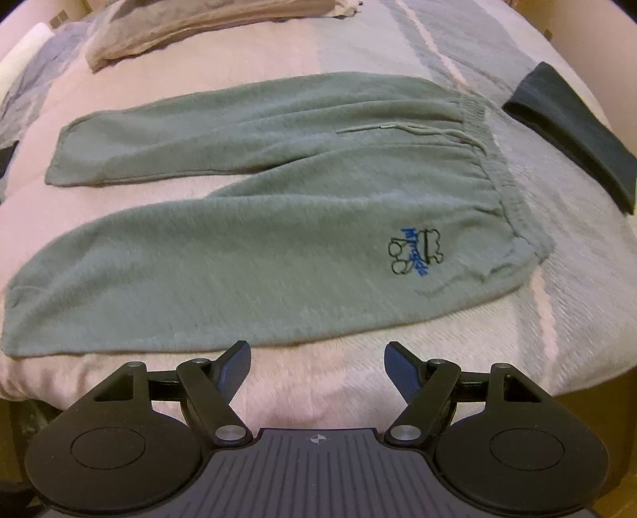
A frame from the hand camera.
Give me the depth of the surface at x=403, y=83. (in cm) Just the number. 39.7
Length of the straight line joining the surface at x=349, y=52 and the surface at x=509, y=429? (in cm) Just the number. 62.7
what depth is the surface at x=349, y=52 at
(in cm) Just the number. 46.3
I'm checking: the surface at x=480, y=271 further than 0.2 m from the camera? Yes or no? yes
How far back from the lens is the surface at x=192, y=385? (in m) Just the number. 0.075
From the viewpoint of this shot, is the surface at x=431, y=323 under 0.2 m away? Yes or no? no
